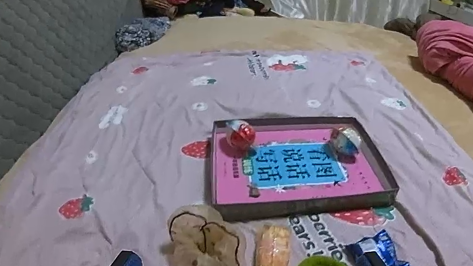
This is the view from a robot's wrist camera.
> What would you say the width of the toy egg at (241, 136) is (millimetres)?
Looks like 54 mm.
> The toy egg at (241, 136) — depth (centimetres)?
Depth: 52.7 cm.
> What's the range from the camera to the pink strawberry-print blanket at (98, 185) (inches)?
It's roughly 18.5 in from the lens.
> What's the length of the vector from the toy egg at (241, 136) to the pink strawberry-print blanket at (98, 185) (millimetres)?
Estimated: 273 mm.
